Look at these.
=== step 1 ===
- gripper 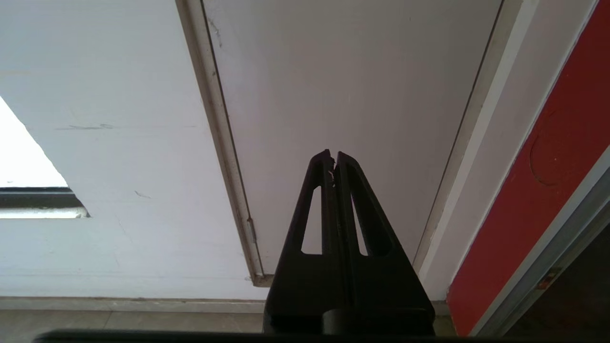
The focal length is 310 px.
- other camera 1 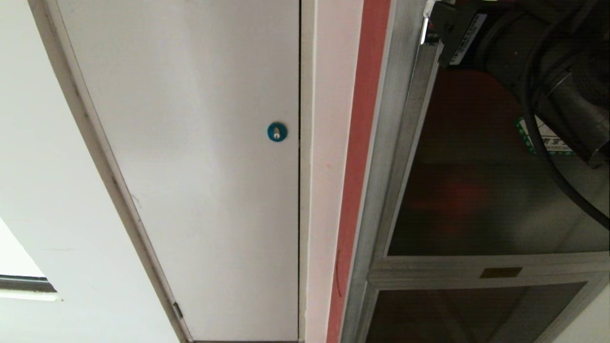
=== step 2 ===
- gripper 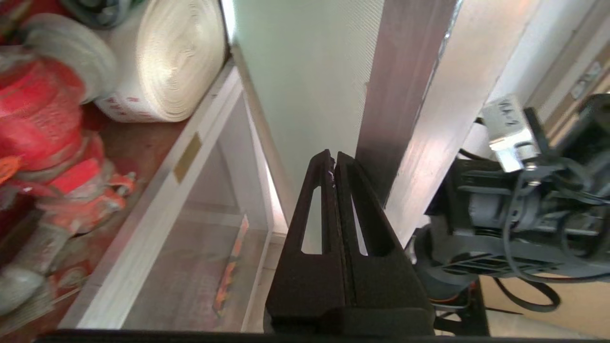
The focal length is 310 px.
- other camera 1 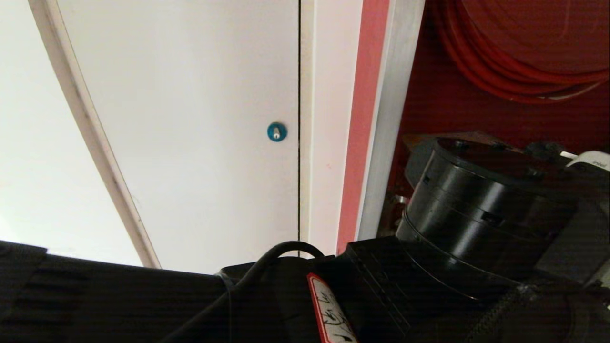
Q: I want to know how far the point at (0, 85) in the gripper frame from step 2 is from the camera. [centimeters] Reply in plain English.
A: About 24.5 centimetres.
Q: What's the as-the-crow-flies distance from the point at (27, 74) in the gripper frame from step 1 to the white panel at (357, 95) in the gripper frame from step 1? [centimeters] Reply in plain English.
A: Looks like 72.8 centimetres.
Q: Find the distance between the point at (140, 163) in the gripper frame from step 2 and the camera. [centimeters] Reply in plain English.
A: About 43.5 centimetres.
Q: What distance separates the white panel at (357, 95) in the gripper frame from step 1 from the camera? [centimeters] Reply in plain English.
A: Looks like 70.1 centimetres.
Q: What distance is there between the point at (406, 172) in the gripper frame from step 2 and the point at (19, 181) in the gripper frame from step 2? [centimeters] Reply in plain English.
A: Around 36.6 centimetres.
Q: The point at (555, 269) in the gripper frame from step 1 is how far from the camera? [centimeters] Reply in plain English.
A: 67.4 centimetres, roughly.
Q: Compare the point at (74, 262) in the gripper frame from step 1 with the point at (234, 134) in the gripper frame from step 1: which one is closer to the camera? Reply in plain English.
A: The point at (234, 134) in the gripper frame from step 1, by the look of it.
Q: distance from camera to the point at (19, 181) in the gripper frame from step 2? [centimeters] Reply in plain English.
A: It's about 30.0 centimetres away.
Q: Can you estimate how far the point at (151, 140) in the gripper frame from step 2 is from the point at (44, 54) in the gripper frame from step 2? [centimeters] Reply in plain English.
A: It comes to 18.5 centimetres.
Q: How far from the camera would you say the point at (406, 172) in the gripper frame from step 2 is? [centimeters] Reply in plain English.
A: Maybe 12.4 centimetres.
